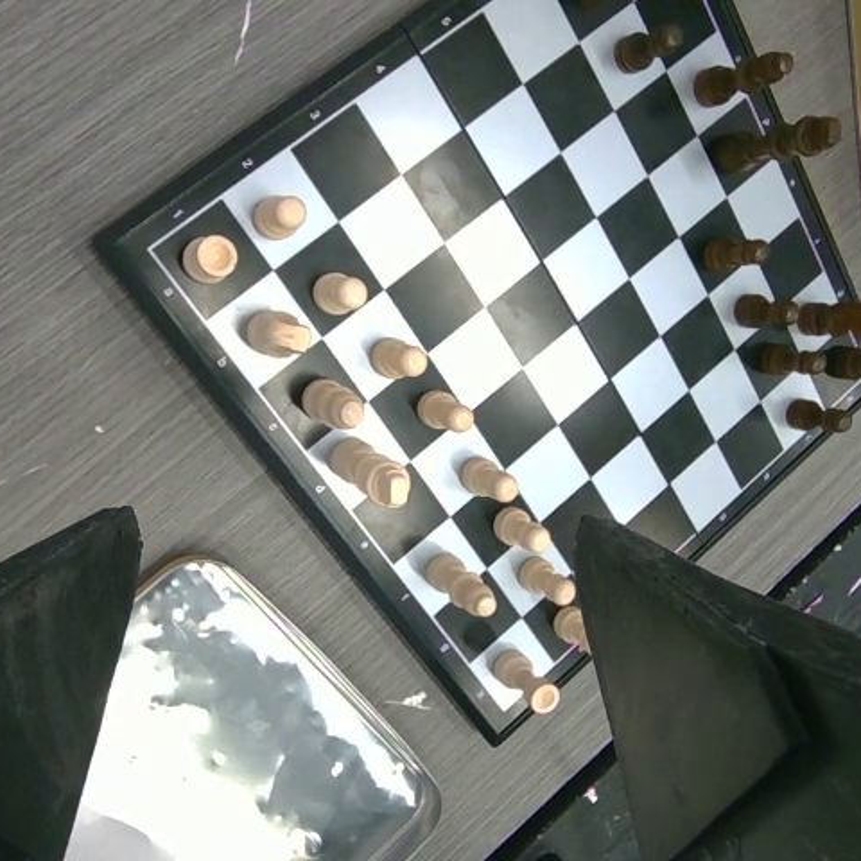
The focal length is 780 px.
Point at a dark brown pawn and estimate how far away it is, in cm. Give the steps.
Pixel: (644, 45)
Endpoints: (616, 59), (683, 37)
Span in the image = sqrt((683 - 616)**2 + (59 - 37)**2) = 71 px
Physical span ~ 2.7 cm
Depth = focal length * physical span / span in the image = 780 * 2.7 / 71 = 29.7 cm
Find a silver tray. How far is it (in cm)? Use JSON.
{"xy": [253, 766], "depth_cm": 33.6}
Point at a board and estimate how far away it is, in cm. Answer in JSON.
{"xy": [512, 189], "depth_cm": 31.7}
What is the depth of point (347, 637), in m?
0.344
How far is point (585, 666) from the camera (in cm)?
37.0
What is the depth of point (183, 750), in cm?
32.5
